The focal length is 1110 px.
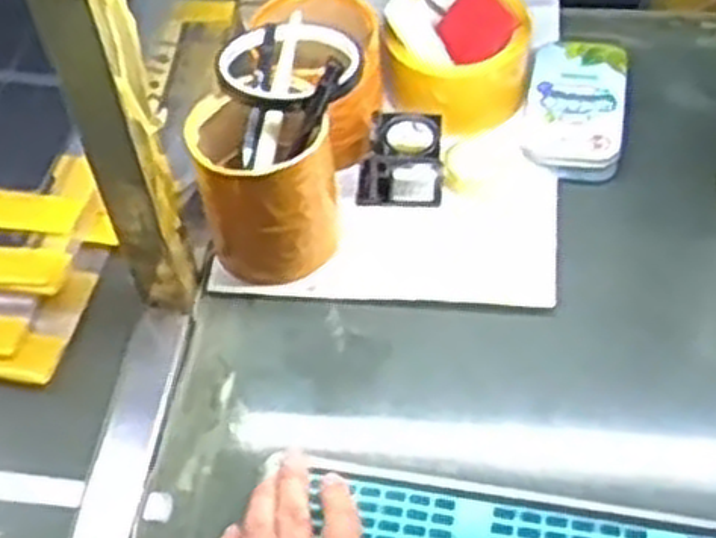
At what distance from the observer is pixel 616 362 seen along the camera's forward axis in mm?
676

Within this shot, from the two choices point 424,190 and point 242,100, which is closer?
point 242,100

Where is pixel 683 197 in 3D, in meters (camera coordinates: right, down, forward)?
(0.211, -0.046, 0.720)

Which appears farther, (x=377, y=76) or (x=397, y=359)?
(x=377, y=76)

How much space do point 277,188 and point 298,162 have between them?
19 mm

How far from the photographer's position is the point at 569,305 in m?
0.664

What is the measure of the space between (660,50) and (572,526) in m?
0.371

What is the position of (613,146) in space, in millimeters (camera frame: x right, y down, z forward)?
(165, -79, 718)

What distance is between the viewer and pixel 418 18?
0.732 meters

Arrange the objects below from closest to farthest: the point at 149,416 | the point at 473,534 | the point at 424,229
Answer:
the point at 473,534 → the point at 149,416 → the point at 424,229

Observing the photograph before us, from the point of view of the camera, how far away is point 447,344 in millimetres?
661

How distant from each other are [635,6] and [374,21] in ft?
0.827

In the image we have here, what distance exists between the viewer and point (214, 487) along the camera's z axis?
616 mm

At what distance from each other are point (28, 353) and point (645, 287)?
378mm

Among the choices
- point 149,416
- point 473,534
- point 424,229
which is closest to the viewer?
point 473,534

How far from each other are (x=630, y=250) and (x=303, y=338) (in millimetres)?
213

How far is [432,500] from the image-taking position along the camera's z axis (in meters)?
0.594

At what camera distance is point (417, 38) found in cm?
73.4

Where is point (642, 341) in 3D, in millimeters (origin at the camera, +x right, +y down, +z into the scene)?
(171, 44, 670)

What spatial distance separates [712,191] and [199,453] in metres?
0.362

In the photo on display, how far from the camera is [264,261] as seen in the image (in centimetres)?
68.3

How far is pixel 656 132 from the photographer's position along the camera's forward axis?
750mm

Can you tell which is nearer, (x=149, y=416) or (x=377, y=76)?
(x=149, y=416)
